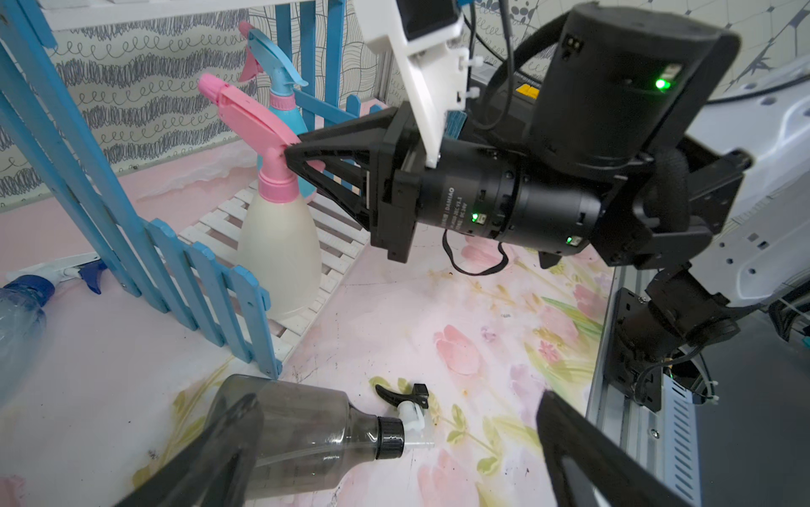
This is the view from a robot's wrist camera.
Suppose a caption reads 'the blue trigger at x=91, y=270 appears on the right side of the light-blue bottle at x=268, y=60'. Is the caption correct? -> no
If the camera had to face away from the light-blue bottle at x=268, y=60, which way would it rotate, left or right? -> right
